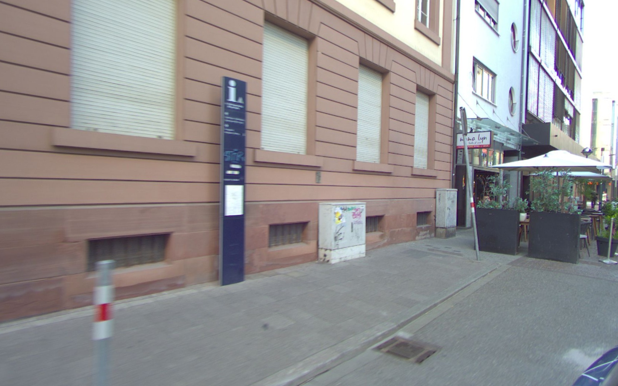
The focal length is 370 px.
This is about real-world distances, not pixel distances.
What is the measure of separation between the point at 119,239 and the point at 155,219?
48 centimetres

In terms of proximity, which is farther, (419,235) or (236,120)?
(419,235)

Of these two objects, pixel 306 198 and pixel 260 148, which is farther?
pixel 306 198

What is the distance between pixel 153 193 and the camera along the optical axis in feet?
15.1

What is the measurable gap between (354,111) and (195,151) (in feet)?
12.9

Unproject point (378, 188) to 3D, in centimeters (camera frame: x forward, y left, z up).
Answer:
(859, -161, 10)

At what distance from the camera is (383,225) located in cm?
884

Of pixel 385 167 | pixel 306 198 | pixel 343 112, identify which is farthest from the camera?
pixel 385 167

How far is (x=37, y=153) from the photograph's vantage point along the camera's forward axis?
3662mm

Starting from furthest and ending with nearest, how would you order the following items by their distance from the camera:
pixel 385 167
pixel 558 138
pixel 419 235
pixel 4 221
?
pixel 558 138 > pixel 419 235 > pixel 385 167 > pixel 4 221

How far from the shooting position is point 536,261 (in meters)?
7.41

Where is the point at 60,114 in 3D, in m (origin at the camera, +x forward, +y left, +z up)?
(3.81, 2.63, 0.80)

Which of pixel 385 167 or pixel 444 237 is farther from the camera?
pixel 444 237

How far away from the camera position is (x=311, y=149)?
6.98 m

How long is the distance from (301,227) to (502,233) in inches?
193

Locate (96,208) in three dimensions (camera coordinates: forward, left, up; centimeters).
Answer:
(406, 239, -17)

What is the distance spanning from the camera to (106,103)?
4359 millimetres

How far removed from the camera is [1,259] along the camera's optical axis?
11.2ft

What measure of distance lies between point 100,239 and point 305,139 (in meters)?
3.93

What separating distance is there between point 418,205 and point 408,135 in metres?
1.85

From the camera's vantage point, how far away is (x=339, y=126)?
291 inches

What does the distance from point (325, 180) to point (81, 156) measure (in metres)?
4.23

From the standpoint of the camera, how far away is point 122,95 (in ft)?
14.8
